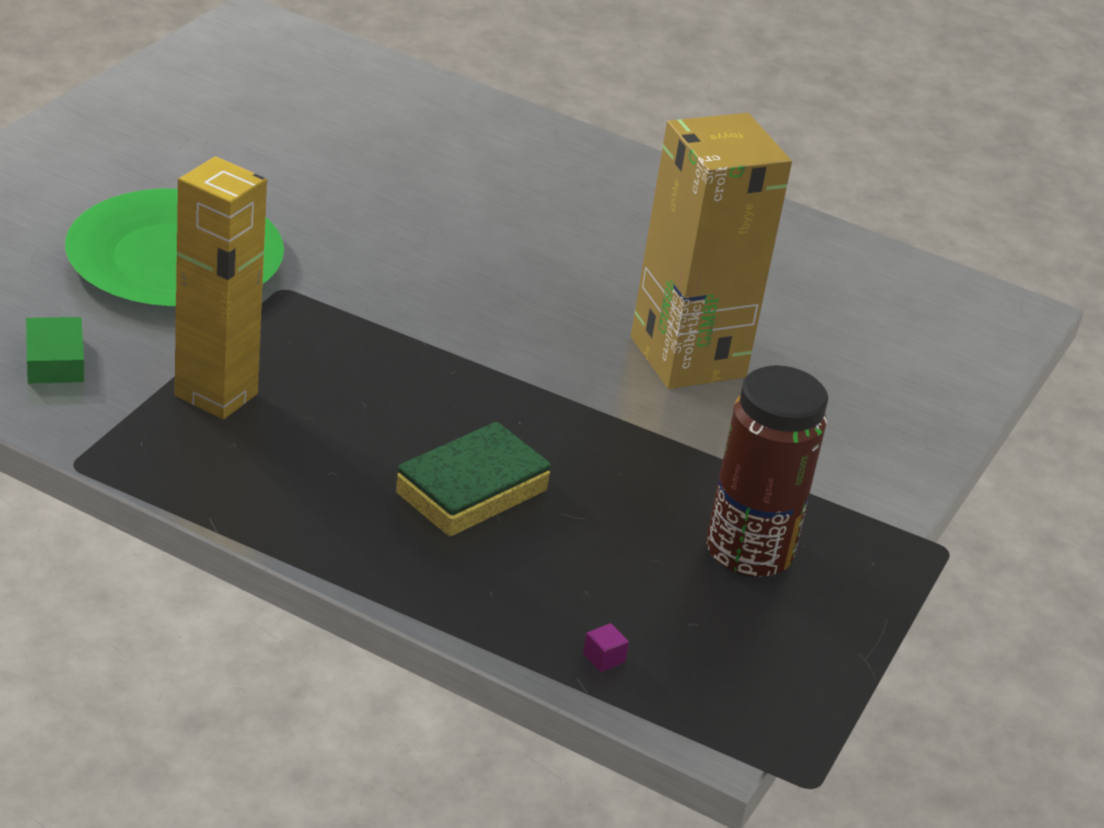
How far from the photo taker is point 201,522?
4.707 ft

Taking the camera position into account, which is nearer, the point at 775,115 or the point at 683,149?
the point at 683,149

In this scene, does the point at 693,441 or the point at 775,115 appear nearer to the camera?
the point at 693,441

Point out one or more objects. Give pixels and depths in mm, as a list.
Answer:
- jar (767, 470): 1394 mm
- sponge (473, 478): 1465 mm

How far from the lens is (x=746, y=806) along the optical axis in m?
1.29

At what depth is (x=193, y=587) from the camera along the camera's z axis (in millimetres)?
2632

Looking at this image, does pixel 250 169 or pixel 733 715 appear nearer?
pixel 733 715

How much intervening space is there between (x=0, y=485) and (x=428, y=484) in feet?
4.68

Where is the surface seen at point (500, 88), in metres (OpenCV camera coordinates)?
(-0.090, -0.561, 3.731)

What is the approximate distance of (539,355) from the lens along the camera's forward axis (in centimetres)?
163.4

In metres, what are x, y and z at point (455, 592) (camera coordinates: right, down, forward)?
(-0.063, 0.117, 1.408)

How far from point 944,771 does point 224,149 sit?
120.6cm

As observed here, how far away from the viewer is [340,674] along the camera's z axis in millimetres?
2541

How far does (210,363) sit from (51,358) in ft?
0.39

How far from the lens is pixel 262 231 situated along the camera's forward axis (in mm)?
1468

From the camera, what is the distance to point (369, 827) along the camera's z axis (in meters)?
2.36

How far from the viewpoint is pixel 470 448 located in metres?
1.49

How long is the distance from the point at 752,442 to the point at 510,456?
0.614ft
